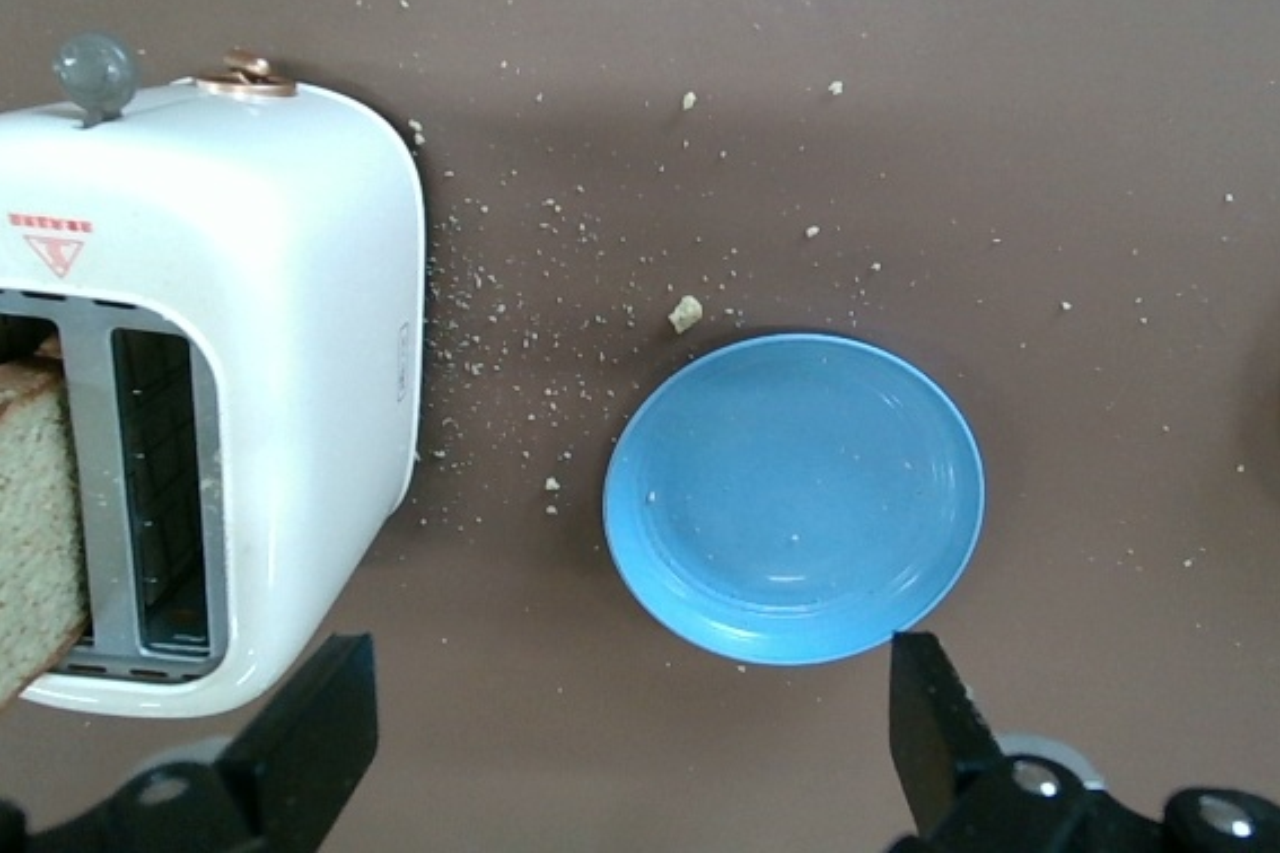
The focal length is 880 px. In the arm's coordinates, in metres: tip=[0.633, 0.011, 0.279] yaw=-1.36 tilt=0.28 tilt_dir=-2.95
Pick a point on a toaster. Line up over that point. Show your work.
Toaster: pixel (215, 244)
Spot straight below the gripper: (671, 240)
Offset right in the image ≈ -0.136 m
Offset up in the image ≈ 0.045 m
Image right, in the arm's axes = (cos(yaw), sin(yaw)) = (cos(-1.36), sin(-1.36)) = (0.209, -0.978)
Image up, in the arm's axes = (-sin(yaw), cos(yaw)) = (0.978, 0.209)
Move = offset right × image right + offset up × image up = -0.136 × (0.209, -0.978) + 0.045 × (0.978, 0.209) = (0.016, 0.142) m
New position = tip + move = (0.633, 0.011) + (0.016, 0.142) = (0.649, 0.153) m
Length of the move = √(0.016² + 0.142²) = 0.143 m
Lined up before moving (within 0.02 m)? 0.143 ≥ 0.02, so no
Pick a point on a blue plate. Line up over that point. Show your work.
Blue plate: pixel (798, 481)
Spot straight below the gripper: (671, 240)
Offset right in the image ≈ 0.065 m
Offset up in the image ≈ -0.134 m
Image right, in the arm's axes = (cos(yaw), sin(yaw)) = (cos(-1.36), sin(-1.36)) = (0.209, -0.978)
Image up, in the arm's axes = (-sin(yaw), cos(yaw)) = (0.978, 0.209)
Move = offset right × image right + offset up × image up = 0.065 × (0.209, -0.978) + (-0.134) × (0.978, 0.209) = (-0.117, -0.092) m
New position = tip + move = (0.633, 0.011) + (-0.117, -0.092) = (0.516, -0.081) m
Length of the move = √((-0.117)² + (-0.092)²) = 0.149 m
Lined up before moving (within 0.02 m)? 0.149 ≥ 0.02, so no
